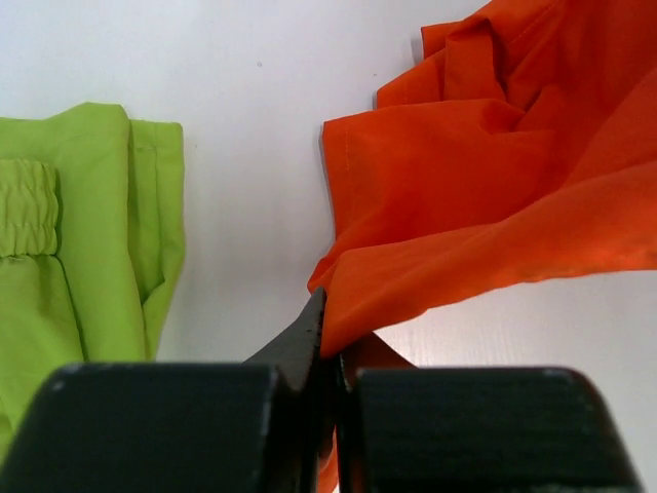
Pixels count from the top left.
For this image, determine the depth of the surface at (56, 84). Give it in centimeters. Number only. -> 24.2
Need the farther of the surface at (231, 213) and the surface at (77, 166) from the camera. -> surface at (231, 213)
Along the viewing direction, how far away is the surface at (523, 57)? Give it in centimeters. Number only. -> 26.3
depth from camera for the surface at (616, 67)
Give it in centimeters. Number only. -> 22.0
